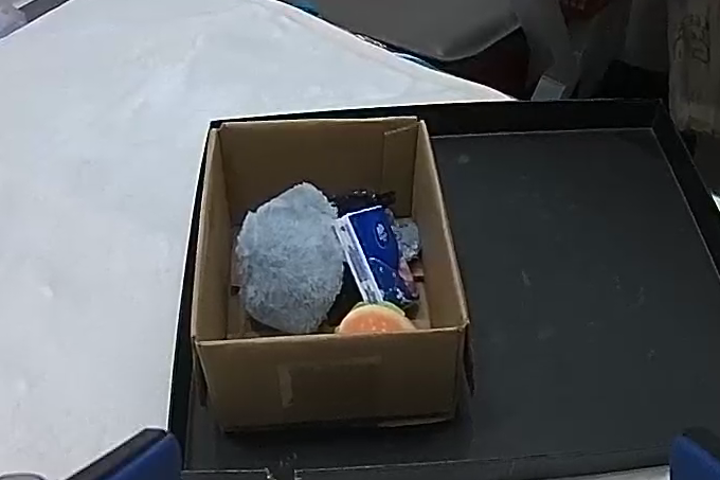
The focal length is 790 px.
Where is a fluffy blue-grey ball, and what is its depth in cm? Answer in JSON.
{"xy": [287, 276], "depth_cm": 48.9}
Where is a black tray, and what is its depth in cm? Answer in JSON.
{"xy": [623, 329], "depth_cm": 55.7}
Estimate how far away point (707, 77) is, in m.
0.940
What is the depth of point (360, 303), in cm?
52.4
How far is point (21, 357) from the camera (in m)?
0.513
